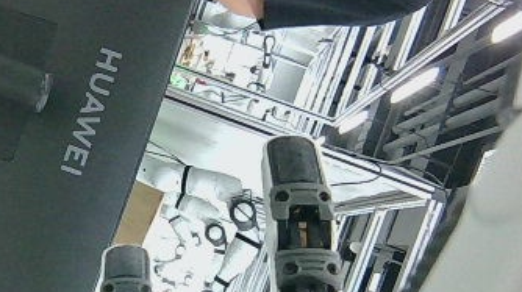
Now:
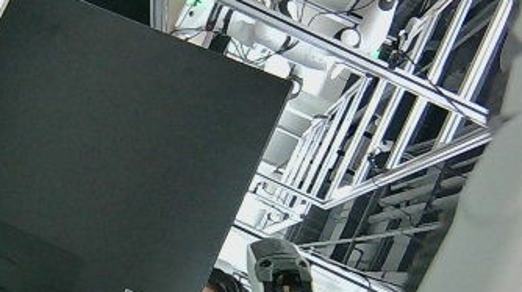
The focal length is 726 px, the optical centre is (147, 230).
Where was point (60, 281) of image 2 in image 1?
[36, 51]
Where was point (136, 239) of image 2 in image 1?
out of view
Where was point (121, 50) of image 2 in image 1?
out of view
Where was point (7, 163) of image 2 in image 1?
out of view
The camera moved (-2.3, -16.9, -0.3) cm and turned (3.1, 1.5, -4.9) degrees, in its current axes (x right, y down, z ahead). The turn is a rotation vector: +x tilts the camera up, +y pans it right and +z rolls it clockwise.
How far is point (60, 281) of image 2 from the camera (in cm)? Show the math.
Match in image 1: (36, 51)
Lens distortion: small
Without the rotation = (36, 51) rotated by (-3.1, -1.5, 4.9) degrees = (32, 82)
Disparity in y = 82 - 281 = -199 px
Pixels from centre = 82 - 230 = -148 px
Depth = (focal length × move down - pixels from centre × move ahead) / disparity = (726 × (-16.9) - (-148) × (-0.3)) / (-199) = (-12269.4 - 44.4) / (-199) = -12313.8 / (-199) = 61.9 cm
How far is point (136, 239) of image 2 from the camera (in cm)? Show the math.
Match in image 1: out of view, so can't triangulate
Estimated depth ≈ 60.9 cm
